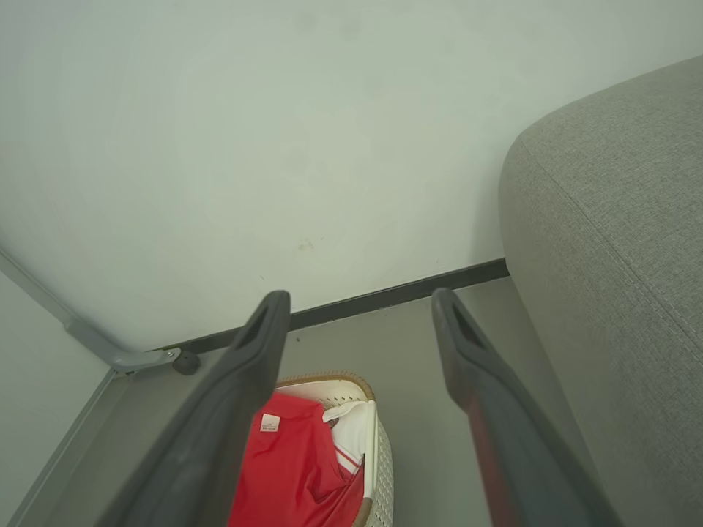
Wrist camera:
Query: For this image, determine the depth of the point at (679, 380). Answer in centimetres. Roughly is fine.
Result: 19 centimetres
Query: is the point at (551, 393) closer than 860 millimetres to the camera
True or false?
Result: true
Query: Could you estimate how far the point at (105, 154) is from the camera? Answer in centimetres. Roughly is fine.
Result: 66 centimetres
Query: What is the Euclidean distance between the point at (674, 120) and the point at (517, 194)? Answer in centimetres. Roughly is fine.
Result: 16 centimetres
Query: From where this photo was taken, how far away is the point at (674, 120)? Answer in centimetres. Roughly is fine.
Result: 30 centimetres
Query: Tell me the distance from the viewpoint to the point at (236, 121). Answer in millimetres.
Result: 596 millimetres
